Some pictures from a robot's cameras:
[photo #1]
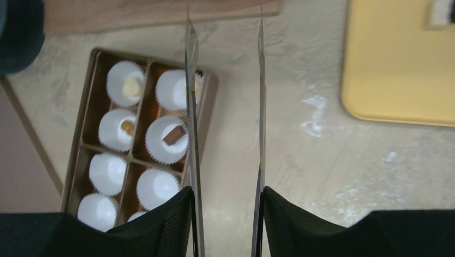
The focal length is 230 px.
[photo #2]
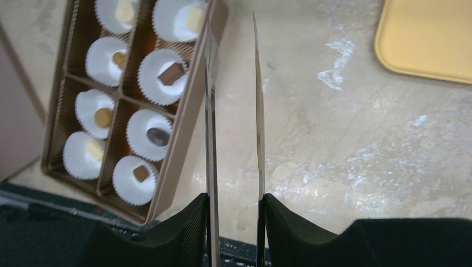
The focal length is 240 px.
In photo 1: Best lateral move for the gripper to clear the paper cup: right.
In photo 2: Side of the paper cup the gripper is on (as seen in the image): right
